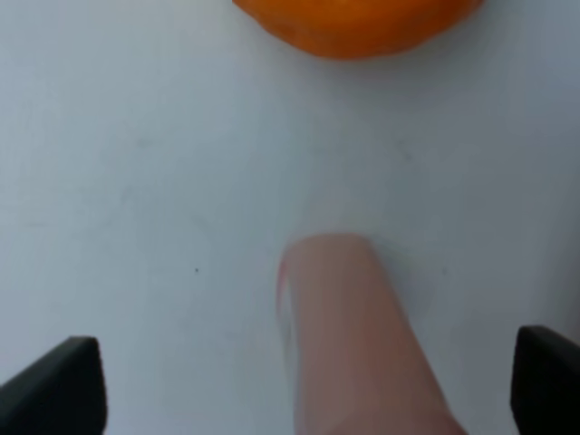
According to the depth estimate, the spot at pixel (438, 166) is 165 mm from the camera.
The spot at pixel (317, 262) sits 164 mm from the camera.
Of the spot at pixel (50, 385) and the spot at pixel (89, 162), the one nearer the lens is the spot at pixel (50, 385).
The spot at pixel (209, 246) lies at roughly 170 mm from the camera.
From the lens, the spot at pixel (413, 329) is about 183 mm away.
